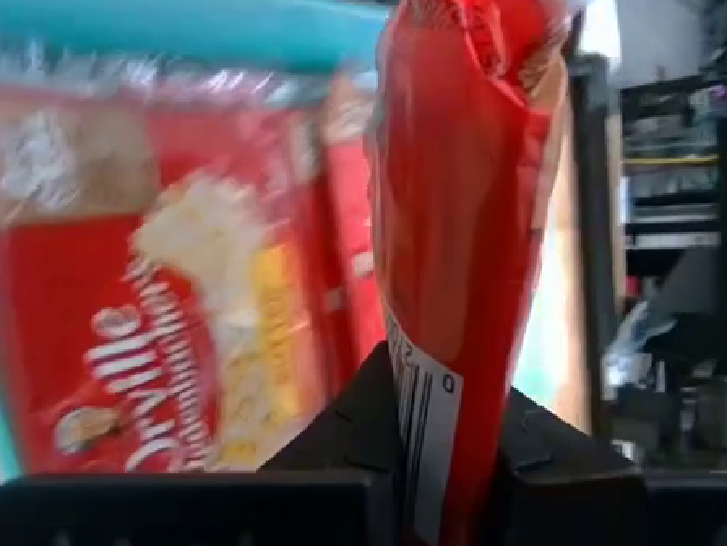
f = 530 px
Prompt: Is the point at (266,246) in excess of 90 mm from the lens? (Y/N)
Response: Y.

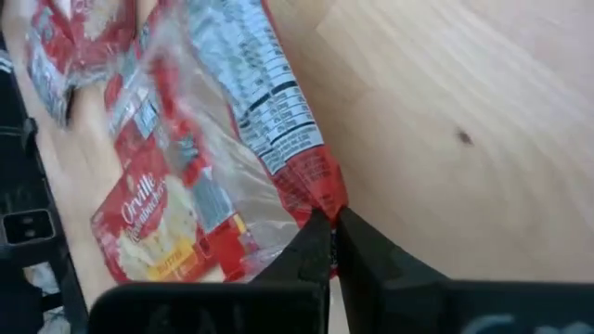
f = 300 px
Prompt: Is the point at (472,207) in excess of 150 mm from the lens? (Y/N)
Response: N.

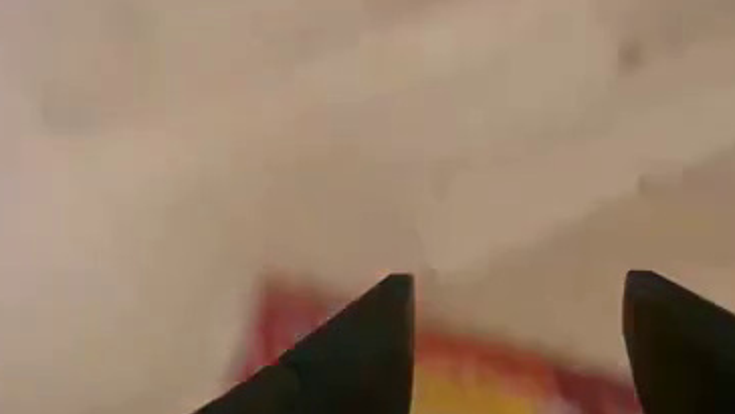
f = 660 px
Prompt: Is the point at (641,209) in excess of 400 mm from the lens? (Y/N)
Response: N.

